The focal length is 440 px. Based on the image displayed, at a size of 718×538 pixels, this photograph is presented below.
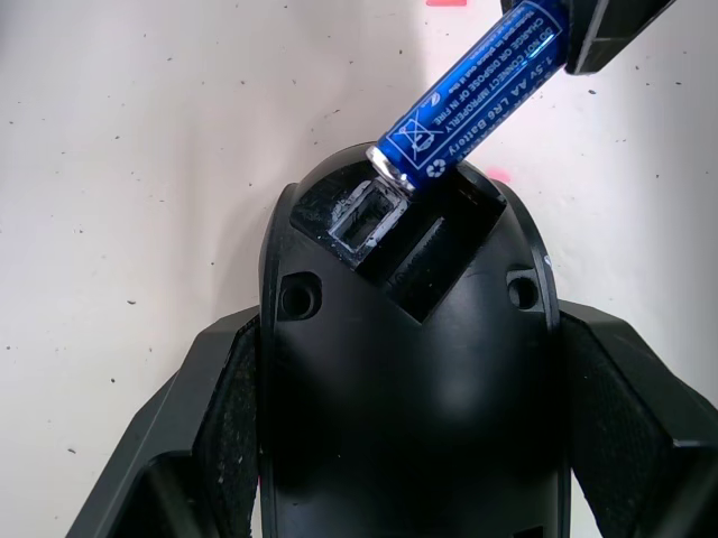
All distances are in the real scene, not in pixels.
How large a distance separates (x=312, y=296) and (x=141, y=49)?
92 millimetres

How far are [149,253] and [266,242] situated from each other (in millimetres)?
38

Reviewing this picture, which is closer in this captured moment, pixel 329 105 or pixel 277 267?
pixel 277 267

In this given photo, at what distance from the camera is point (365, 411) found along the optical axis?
0.077m

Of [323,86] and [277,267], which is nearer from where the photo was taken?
[277,267]

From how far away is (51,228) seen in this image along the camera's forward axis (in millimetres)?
110

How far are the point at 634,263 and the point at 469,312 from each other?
2.12 inches

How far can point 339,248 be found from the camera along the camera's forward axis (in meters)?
0.081

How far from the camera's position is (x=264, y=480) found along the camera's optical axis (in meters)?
0.078

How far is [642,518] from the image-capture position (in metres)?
0.060

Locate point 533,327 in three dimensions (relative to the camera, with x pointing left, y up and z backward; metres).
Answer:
(-0.032, -0.010, -0.082)

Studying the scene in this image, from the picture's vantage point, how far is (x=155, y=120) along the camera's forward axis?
115 millimetres

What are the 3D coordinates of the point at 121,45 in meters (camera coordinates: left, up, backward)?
(0.065, 0.062, -0.120)

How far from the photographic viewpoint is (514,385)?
0.079 metres

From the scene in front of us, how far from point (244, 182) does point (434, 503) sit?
0.273 ft

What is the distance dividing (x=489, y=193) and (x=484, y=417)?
4.1cm

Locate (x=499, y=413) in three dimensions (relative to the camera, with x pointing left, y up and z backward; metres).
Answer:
(-0.025, -0.025, -0.078)

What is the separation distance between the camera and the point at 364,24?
120mm

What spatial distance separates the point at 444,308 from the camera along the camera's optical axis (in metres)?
0.080

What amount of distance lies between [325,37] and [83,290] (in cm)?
9.1

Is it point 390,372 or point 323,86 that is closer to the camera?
point 390,372
